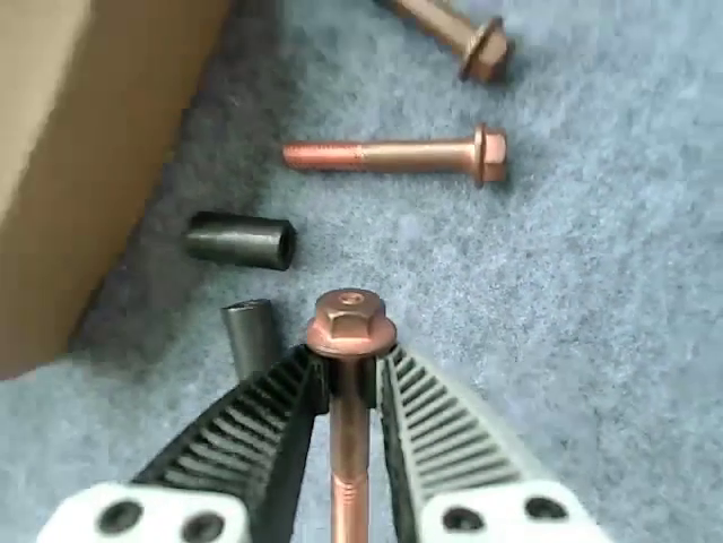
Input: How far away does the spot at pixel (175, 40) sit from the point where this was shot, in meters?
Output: About 0.158 m
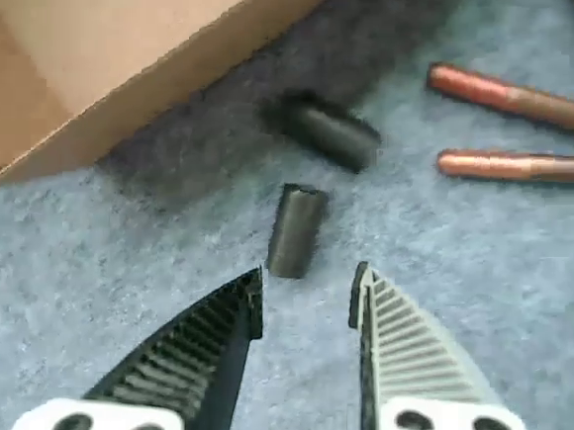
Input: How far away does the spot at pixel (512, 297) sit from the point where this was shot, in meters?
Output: About 0.174 m
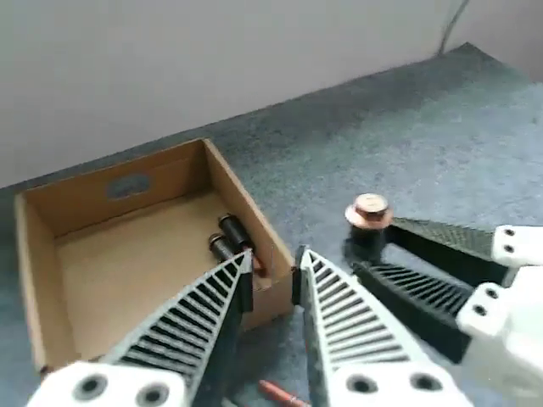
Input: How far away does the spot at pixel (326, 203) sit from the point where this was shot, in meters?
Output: About 0.404 m
